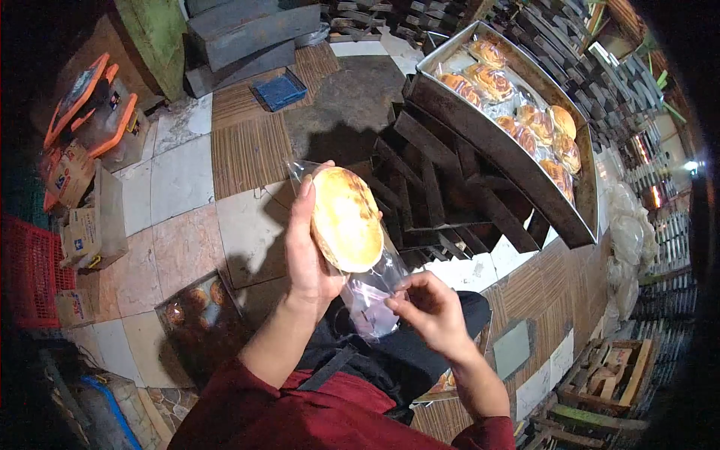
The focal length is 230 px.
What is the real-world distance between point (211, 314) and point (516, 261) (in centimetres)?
150.2

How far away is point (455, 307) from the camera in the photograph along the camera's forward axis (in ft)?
0.781

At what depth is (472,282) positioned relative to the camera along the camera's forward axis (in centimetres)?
97.0

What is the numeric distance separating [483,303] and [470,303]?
0.045 metres

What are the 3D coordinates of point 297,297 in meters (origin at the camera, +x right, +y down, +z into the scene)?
(-0.056, 0.069, 0.210)

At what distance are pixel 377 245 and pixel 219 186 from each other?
913mm

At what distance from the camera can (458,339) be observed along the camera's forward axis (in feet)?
0.749

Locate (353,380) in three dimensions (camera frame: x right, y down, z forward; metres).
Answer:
(-0.003, 0.286, 0.357)

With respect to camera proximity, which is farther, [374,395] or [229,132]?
[229,132]

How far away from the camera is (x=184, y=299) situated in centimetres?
71.0

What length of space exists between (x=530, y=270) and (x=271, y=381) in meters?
1.363

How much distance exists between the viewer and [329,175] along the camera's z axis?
221mm

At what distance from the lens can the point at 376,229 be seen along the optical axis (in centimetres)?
24.4

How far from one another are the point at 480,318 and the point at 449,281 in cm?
51.8

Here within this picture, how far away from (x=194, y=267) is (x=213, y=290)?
0.475 ft

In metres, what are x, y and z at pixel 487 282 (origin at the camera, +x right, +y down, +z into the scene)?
(0.650, 0.277, 0.976)

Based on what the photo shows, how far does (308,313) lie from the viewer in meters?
0.223

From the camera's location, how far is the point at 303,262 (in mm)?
195

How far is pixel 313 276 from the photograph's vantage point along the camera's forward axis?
0.203m
